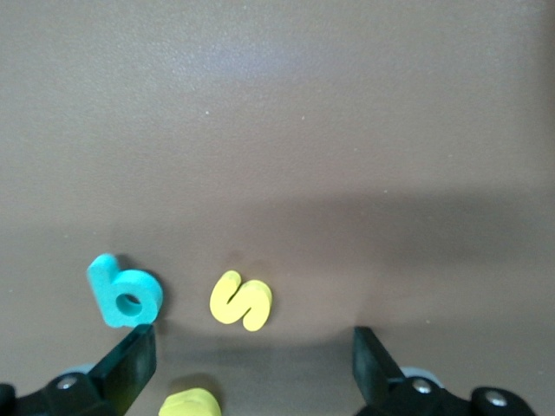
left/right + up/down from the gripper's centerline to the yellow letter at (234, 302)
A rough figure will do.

8 millimetres to the left / 25 millimetres up

